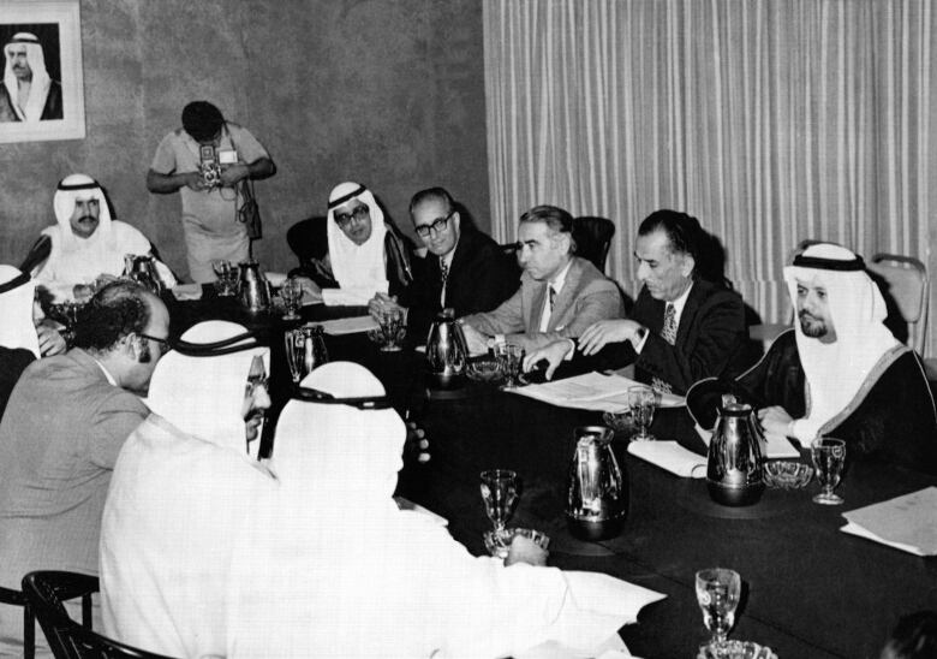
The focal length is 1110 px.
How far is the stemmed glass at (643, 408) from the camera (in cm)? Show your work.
Edge pixels: (640, 384), (647, 438)
Physical size across the line of sight ≈ 14.8 cm
Apparent size = sqrt((647 - 640)^2 + (438 - 384)^2) = 54 px
Depth = focal length * physical size / apparent size = 1110 * 14.8 / 54 = 304.2 cm
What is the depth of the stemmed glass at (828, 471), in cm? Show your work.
Edge pixels: (828, 437), (828, 506)
Physical size across the line of sight ≈ 15.6 cm
Apparent size = 506 - 437 = 69 px
Depth = focal length * physical size / apparent size = 1110 * 15.6 / 69 = 251.0 cm
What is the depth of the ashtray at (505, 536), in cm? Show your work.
Edge pixels: (484, 546), (548, 537)
Physical size across the line of sight ≈ 13.5 cm
Apparent size = sqrt((548 - 484)^2 + (546 - 537)^2) = 65 px
Depth = focal length * physical size / apparent size = 1110 * 13.5 / 65 = 230.5 cm
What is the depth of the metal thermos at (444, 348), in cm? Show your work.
Edge pixels: (446, 309), (446, 387)
Physical size across the line of sight ≈ 25.6 cm
Apparent size = 387 - 309 = 78 px
Depth = focal length * physical size / apparent size = 1110 * 25.6 / 78 = 364.3 cm
